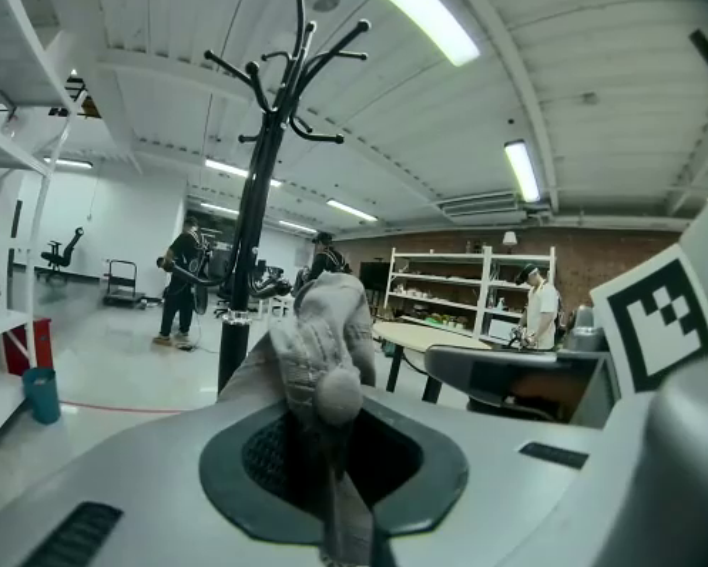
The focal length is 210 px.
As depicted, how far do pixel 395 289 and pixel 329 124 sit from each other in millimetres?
3324

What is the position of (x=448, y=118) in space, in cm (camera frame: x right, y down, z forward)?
(101.8, -167.1, 183.5)

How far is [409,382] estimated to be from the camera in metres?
2.45

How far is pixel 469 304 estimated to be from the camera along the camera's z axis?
358.0 centimetres

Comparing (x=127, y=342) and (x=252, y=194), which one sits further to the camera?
(x=127, y=342)

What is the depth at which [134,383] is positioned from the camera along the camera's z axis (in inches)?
42.97

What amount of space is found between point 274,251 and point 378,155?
117.76 inches

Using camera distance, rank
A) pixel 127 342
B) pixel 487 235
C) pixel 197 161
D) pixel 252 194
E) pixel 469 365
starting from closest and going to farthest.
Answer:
pixel 469 365 → pixel 252 194 → pixel 127 342 → pixel 197 161 → pixel 487 235

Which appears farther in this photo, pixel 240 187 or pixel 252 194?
pixel 240 187

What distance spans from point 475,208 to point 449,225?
842mm

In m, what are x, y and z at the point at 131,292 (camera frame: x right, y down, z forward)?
(-3.950, 0.187, 2.646)

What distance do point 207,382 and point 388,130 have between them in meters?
3.24

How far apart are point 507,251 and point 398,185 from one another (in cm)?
220.5

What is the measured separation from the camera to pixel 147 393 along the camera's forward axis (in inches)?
42.24

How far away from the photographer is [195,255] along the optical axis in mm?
2059

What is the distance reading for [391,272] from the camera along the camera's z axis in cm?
457.1

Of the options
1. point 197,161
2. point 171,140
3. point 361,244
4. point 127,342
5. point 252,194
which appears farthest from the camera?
point 361,244

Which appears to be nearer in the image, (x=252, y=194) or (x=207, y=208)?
(x=252, y=194)

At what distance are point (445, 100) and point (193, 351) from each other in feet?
12.24

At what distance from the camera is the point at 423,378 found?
264.7 cm

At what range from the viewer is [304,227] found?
15.571 ft

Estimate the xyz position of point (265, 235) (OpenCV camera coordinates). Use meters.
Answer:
(-1.921, -1.060, 4.373)

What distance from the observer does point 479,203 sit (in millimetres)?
3274
